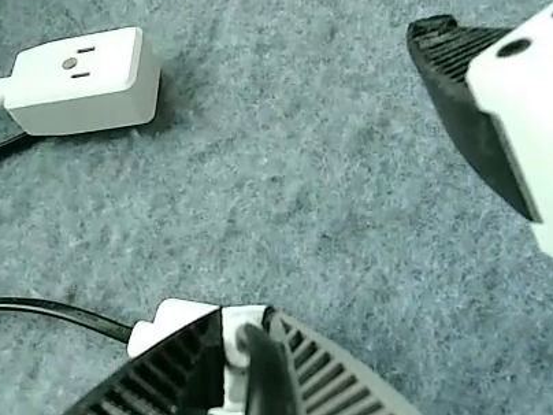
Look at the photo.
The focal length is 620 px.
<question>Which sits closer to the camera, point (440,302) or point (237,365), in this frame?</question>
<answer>Point (237,365).</answer>
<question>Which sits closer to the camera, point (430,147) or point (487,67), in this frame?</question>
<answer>Point (487,67).</answer>
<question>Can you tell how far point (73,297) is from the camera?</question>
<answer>About 0.207 m.</answer>
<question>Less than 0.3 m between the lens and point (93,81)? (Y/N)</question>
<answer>Y.</answer>
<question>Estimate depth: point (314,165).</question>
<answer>About 0.206 m.</answer>
